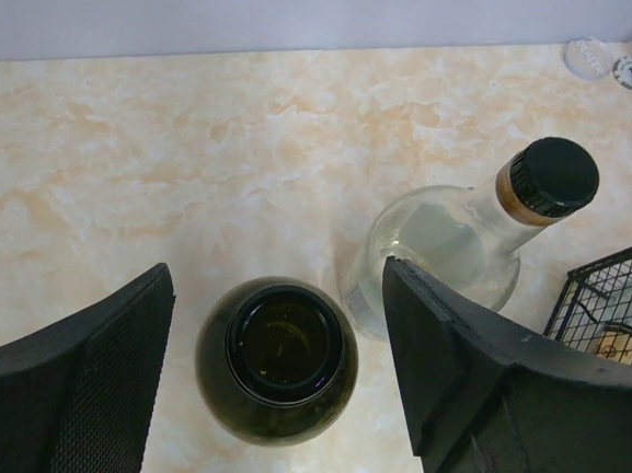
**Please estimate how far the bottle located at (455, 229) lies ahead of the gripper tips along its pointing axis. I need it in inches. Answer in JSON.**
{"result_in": 2.3}

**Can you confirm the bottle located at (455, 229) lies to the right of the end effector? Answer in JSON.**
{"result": true}

